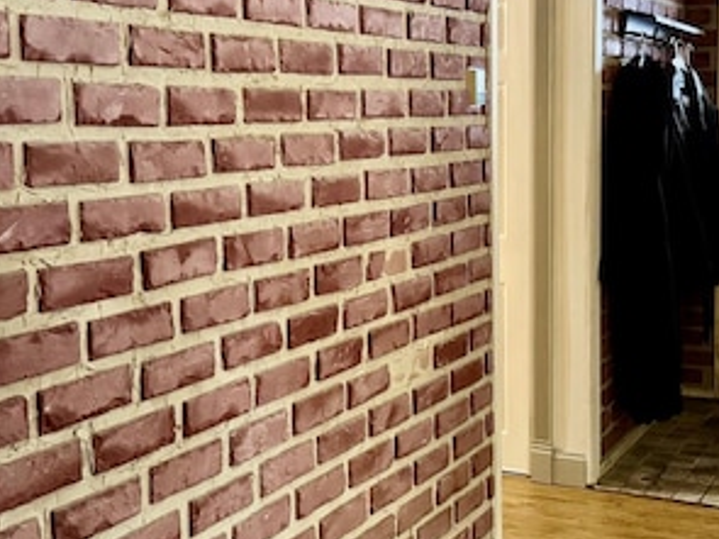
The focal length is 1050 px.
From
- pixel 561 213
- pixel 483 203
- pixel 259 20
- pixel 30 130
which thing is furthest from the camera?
pixel 561 213

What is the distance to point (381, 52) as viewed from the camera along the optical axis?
2.36m

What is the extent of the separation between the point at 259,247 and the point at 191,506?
18.9 inches

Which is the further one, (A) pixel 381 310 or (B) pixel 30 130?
(A) pixel 381 310

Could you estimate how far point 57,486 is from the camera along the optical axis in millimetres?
1577

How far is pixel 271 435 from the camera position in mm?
2041

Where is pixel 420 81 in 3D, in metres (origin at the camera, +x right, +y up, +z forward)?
(0.15, 0.46, 2.53)

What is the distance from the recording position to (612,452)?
4136mm

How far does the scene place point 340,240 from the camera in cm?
224

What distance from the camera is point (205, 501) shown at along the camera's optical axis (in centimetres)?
188

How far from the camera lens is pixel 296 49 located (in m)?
2.06

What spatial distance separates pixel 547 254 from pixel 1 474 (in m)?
2.73

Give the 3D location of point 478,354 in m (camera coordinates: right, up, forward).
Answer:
(0.33, -0.23, 2.88)

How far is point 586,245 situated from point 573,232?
0.21 ft

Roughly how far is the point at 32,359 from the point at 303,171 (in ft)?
2.45

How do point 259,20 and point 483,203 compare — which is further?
point 483,203

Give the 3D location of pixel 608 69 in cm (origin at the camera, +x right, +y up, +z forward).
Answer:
(93, 75, 389)

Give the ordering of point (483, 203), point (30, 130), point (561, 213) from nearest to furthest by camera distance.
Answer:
point (30, 130) → point (483, 203) → point (561, 213)

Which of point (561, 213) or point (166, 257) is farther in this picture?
point (561, 213)

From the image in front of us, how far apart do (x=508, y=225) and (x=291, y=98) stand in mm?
2046

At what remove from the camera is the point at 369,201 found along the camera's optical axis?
7.66 feet

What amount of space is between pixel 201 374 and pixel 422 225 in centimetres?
88

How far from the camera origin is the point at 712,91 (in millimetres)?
4785
